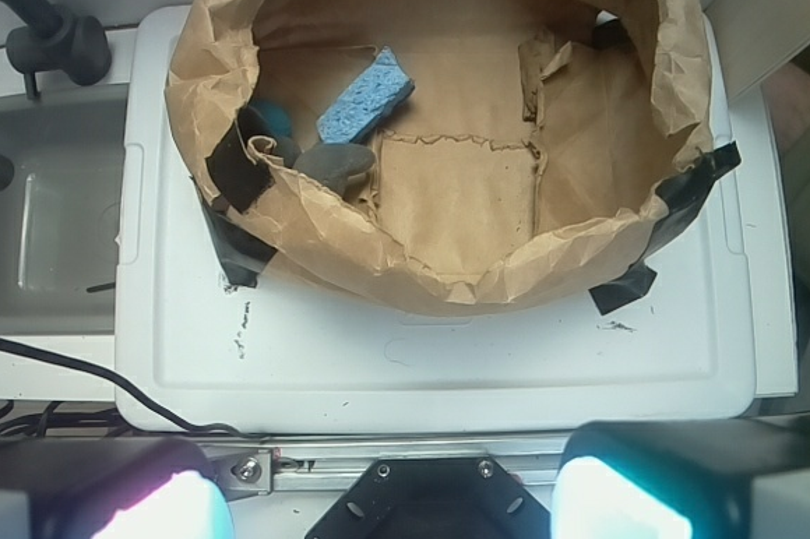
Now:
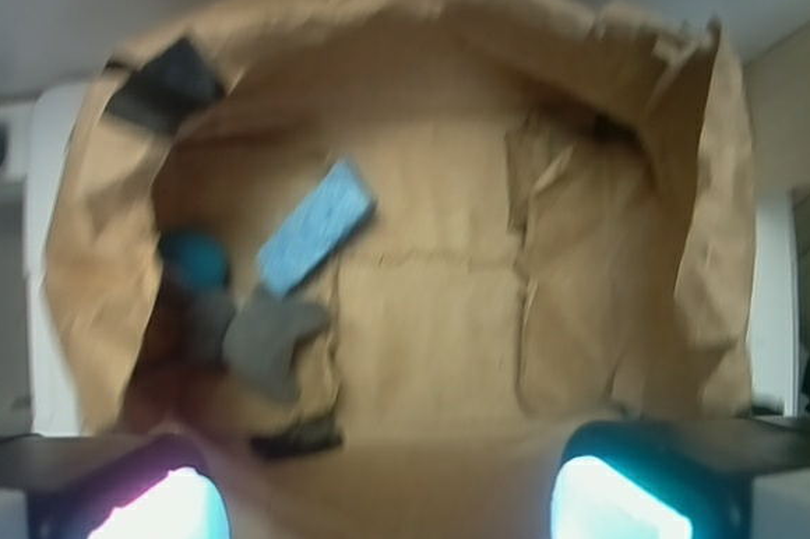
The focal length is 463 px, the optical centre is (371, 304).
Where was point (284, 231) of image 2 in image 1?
[340, 102]
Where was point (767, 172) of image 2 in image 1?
[739, 74]
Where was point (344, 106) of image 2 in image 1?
[389, 21]
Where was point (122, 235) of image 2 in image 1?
[234, 42]
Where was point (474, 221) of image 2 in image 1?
[494, 112]
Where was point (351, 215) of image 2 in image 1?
[394, 90]
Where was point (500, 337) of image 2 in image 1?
[517, 205]
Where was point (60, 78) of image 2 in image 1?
[164, 4]
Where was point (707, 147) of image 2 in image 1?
out of view
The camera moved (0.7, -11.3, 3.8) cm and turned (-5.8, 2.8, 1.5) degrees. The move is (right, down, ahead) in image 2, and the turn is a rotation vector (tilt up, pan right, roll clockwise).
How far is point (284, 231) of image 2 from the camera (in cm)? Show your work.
In image 1: (340, 102)
Lens distortion: small
Corrected for the turn = (340, 102) rotated by (5.8, -2.8, -1.5) degrees = (309, 43)
Disparity in y = 43 − 231 = -188 px
Pixels from centre = 43 − 304 = -261 px
Depth = (focal length × move down − pixels from centre × move ahead) / disparity = (463 × (-11.3) − (-261) × 3.8) / (-188) = (-5231.9 − (-991.8)) / (-188) = -4240.1 / (-188) = 22.6 cm
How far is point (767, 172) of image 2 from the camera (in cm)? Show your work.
In image 1: (739, 74)
Lens distortion: too large to triangulate
Depth ≈ 23.6 cm
